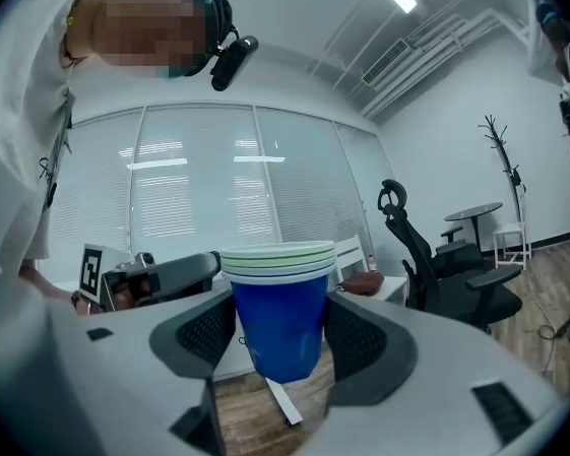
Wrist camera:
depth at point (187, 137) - 103.5 cm
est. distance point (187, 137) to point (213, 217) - 75.5 cm
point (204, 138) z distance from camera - 109.7 cm
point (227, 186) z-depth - 113.0 cm
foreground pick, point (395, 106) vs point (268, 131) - point (268, 131)
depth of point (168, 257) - 89.5 cm
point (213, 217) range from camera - 106.1 cm
